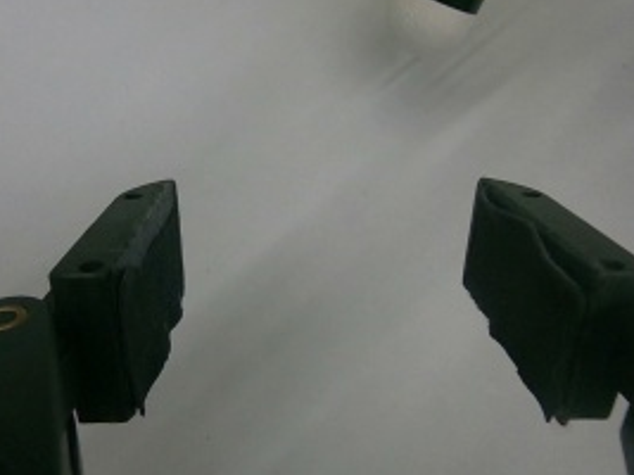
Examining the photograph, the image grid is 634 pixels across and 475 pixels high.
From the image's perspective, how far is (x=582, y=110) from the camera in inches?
7.94

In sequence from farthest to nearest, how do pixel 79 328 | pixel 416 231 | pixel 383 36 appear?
pixel 383 36, pixel 416 231, pixel 79 328

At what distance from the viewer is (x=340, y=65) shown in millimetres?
192

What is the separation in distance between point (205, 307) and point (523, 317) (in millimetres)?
99

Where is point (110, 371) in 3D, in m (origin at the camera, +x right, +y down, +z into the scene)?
(-0.030, 0.019, 0.072)

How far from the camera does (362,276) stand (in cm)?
17.0

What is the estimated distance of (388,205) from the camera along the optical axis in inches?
7.03

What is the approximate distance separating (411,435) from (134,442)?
83mm

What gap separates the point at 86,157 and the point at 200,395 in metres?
0.087

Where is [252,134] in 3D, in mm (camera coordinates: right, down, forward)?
(-23, -36, 179)

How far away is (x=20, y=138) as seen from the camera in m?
0.167

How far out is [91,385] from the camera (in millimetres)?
73

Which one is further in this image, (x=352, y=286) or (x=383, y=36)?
(x=383, y=36)

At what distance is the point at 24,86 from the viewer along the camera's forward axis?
6.78 inches

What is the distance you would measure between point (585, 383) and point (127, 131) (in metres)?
0.152

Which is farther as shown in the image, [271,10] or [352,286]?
[271,10]

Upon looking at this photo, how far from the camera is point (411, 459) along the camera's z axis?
0.512ft

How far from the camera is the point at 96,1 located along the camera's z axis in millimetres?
186

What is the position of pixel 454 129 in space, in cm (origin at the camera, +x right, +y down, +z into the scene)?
(5.0, -4.0, 19.1)

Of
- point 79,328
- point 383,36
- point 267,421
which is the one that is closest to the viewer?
point 79,328

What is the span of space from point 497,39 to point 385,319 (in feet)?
0.399

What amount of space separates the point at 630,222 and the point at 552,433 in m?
0.082

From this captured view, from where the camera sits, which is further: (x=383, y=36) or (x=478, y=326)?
(x=383, y=36)
